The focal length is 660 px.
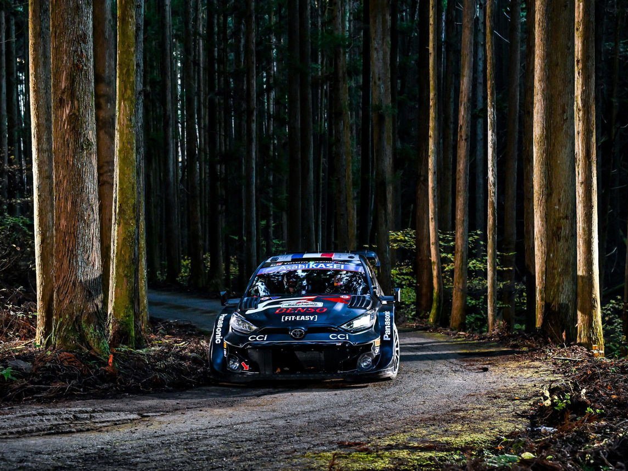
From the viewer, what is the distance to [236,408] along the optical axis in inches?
276

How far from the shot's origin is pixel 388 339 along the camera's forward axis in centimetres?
852

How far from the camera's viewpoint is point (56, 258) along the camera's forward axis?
8836mm

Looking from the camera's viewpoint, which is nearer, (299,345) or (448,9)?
(299,345)

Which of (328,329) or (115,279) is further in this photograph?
(115,279)

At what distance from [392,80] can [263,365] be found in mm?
19005

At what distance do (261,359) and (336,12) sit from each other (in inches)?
697

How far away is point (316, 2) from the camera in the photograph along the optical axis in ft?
136

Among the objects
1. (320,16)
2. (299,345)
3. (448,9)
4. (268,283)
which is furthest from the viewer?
(320,16)

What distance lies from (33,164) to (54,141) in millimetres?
2095

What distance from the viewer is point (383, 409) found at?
22.9 ft

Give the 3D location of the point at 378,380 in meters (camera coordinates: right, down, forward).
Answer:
(0.83, 1.89, 8.57)

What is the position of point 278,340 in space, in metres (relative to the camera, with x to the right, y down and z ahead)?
(-0.44, 1.31, 8.15)

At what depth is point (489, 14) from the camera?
1725 centimetres

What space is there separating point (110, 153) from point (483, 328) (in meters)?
16.8

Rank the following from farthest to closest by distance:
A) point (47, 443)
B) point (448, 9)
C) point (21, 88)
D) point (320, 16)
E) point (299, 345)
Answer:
point (21, 88) > point (320, 16) > point (448, 9) > point (299, 345) > point (47, 443)

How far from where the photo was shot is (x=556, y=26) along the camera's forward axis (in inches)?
465

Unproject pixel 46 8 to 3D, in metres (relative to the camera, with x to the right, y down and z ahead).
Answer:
(-4.70, -3.99, 11.43)

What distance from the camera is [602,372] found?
8.19m

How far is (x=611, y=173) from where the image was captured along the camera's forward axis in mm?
28932

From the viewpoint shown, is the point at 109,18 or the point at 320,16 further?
the point at 320,16

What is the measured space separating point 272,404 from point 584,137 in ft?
23.7

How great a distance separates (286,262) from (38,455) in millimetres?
5722
